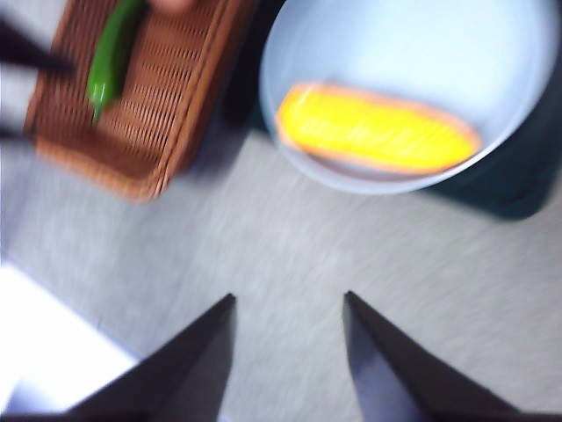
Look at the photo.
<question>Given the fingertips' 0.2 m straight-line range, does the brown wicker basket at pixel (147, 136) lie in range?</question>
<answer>no</answer>
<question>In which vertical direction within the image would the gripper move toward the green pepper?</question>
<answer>up</answer>
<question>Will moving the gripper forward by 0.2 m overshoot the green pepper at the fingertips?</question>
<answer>no</answer>
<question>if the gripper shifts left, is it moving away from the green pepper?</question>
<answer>no</answer>
